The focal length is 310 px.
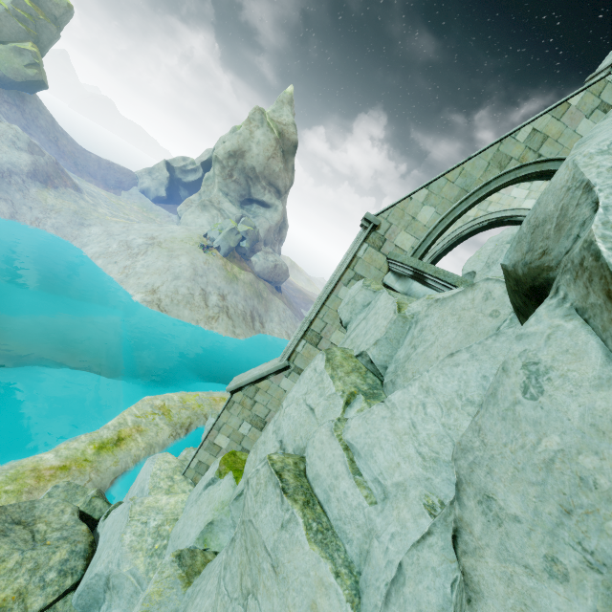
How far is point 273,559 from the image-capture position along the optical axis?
95.6 inches

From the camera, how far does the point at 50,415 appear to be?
1638 centimetres

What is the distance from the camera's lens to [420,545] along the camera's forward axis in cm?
138

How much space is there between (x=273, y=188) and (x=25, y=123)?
1486 inches

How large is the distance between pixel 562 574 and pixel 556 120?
1018 cm

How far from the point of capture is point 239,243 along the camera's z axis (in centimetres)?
4466

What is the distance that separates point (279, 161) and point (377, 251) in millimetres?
47291

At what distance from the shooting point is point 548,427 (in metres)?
0.91

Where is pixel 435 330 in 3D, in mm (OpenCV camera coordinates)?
(1584, 298, 3740)

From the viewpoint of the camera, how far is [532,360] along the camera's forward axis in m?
1.02

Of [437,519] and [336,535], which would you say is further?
[336,535]

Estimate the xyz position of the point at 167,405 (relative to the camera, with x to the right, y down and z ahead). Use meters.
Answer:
(-9.00, 6.51, 19.92)

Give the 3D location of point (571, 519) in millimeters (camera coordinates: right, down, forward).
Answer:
(718, 578, 828)

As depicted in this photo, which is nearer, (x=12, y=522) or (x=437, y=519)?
(x=437, y=519)

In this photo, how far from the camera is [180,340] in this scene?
3127 centimetres

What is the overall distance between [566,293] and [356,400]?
3.30m

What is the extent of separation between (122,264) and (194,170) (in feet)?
120

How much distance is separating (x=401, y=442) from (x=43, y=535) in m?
10.3

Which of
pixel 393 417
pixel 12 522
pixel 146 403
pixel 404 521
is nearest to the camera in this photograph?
pixel 404 521

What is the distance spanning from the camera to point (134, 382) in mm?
23828

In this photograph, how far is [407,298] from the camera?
221 inches

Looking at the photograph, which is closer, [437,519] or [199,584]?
[437,519]

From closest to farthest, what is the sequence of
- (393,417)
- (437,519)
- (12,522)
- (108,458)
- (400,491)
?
1. (437,519)
2. (400,491)
3. (393,417)
4. (12,522)
5. (108,458)
